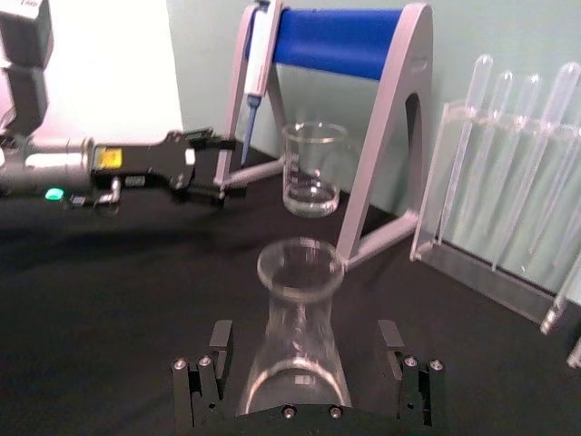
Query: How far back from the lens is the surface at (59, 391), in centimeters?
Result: 28.3 cm
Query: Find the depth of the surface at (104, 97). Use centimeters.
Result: 95.7 cm
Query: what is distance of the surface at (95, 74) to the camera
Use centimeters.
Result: 92.3 cm
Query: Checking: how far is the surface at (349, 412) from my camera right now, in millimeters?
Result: 100 mm
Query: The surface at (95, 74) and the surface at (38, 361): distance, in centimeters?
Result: 84.2 cm
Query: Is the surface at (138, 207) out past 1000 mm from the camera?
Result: No
